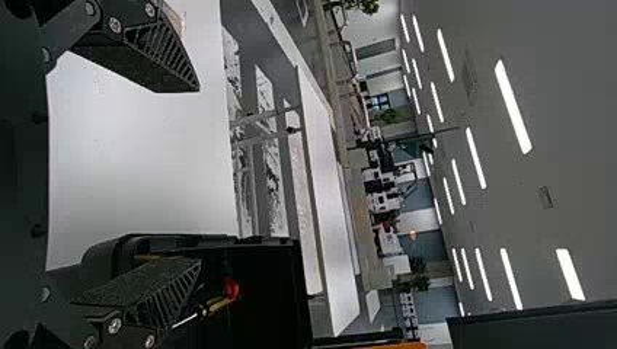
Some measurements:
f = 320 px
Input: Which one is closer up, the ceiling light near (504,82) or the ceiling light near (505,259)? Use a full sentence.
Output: Of the ceiling light near (504,82) and the ceiling light near (505,259), the one in front from the camera's view is the ceiling light near (504,82).
